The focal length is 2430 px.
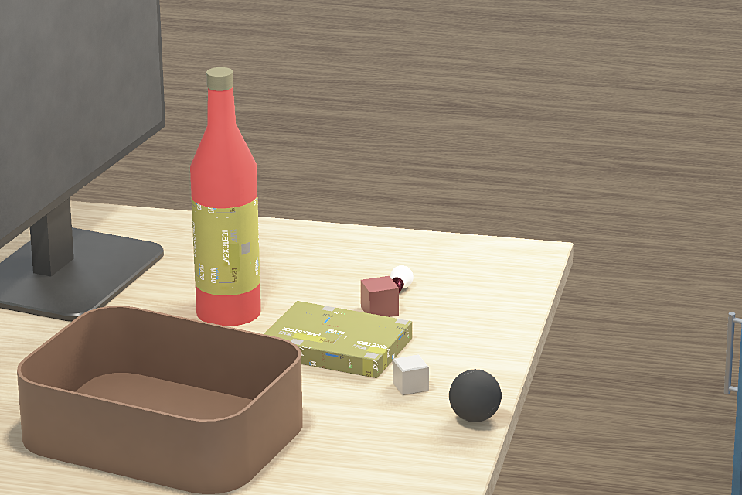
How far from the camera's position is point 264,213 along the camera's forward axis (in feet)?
17.799

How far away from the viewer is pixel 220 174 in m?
2.753

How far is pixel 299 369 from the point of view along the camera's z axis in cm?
257.5

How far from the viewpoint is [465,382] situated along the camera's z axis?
2.591m

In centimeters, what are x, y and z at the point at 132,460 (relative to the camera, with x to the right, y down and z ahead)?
(-24.5, 21.9, 250.6)

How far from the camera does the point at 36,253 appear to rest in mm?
2929

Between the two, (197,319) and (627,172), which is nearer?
(197,319)

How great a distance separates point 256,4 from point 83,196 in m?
1.355

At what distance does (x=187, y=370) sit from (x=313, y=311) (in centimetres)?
19.7

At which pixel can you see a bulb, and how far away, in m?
[402, 277], 2.898 m

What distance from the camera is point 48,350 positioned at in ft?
8.575

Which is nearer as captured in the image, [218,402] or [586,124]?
[218,402]

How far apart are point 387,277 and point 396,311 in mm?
44

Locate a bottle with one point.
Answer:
[225,214]

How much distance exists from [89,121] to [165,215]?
0.225 metres

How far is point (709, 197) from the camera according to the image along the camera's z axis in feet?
17.981

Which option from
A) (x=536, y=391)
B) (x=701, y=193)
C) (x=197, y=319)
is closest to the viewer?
(x=197, y=319)

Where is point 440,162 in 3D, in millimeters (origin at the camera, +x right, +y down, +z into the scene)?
(161, -199, 5682)

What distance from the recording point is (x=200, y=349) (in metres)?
2.666
